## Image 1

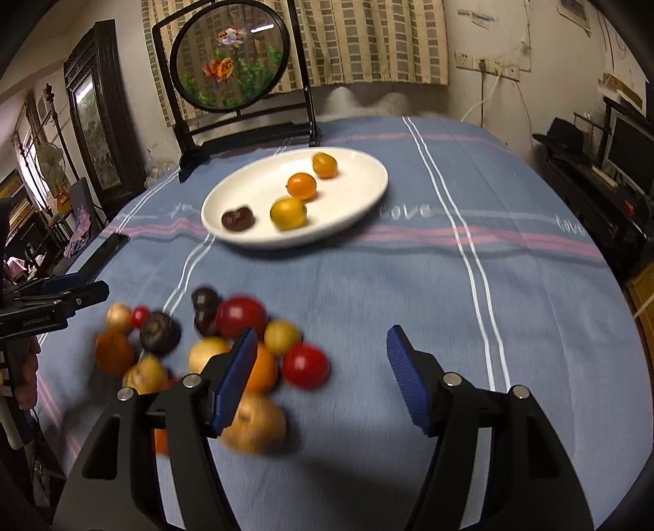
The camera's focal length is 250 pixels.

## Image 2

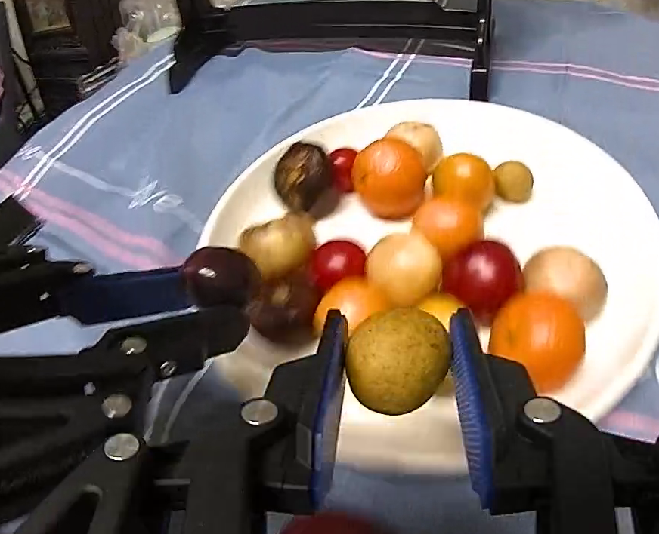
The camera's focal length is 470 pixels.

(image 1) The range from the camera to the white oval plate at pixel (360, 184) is 333 mm.
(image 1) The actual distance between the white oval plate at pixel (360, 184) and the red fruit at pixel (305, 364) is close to 262 mm.
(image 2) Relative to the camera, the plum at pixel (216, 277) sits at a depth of 162 mm.
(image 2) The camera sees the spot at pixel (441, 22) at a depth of 400 mm.
